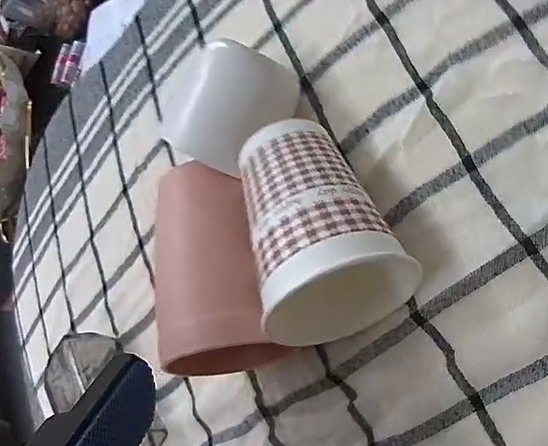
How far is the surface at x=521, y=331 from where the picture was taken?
Estimated at 20 cm.

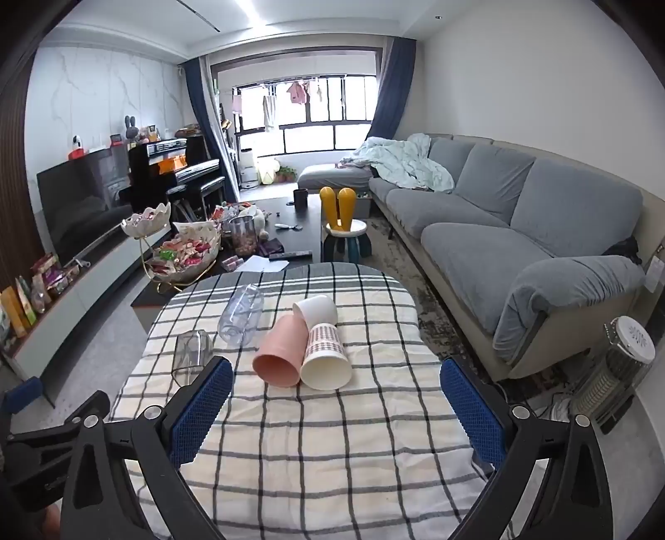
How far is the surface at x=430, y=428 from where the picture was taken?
Estimated at 29 cm.

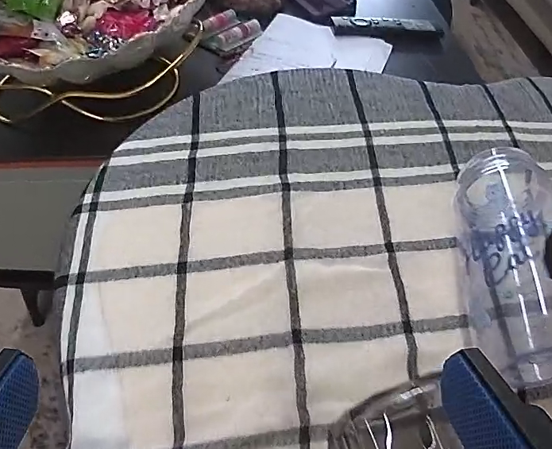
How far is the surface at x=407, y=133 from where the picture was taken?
Estimated at 35 cm.

